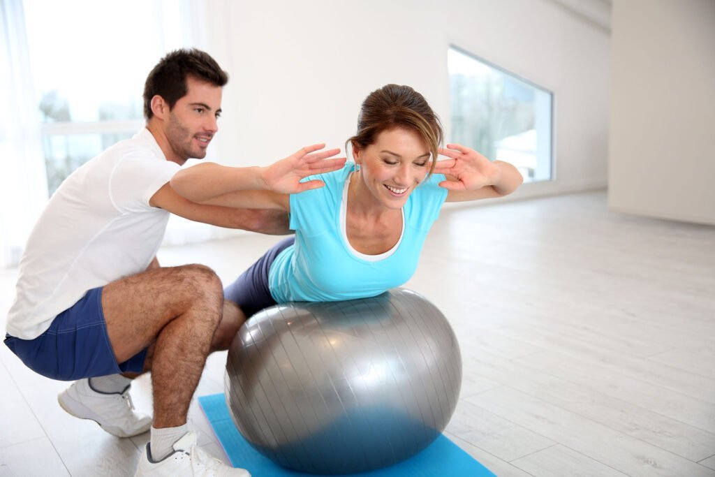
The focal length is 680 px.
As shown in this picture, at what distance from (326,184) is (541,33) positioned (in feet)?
19.3

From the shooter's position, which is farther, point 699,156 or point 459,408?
point 699,156

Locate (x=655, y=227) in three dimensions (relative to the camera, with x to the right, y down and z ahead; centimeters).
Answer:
(220, -8, 501)

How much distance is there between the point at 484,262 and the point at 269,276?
7.71 ft

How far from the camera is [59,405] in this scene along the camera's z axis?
231 centimetres

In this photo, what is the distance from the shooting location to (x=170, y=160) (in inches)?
82.0

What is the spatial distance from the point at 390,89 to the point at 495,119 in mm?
5617

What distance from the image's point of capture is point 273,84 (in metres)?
5.53

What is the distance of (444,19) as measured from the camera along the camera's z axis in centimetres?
636

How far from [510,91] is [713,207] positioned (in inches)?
114

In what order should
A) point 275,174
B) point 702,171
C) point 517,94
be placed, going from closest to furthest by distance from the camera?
point 275,174
point 702,171
point 517,94

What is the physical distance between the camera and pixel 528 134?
7.29 meters

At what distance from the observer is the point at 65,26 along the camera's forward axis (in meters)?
4.81

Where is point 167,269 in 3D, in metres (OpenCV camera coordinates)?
(-0.51, 0.08, 1.83)

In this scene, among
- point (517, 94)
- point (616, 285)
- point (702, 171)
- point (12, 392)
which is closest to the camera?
point (12, 392)

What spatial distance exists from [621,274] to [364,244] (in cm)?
240

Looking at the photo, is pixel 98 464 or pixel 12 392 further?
pixel 12 392

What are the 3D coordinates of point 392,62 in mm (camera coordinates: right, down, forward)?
(317, -1580, 6102)

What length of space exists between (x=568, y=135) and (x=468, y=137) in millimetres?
1213

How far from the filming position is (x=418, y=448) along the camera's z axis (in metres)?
1.76

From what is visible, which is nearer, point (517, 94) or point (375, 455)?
point (375, 455)

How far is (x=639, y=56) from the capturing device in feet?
16.1

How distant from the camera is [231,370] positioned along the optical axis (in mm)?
1753
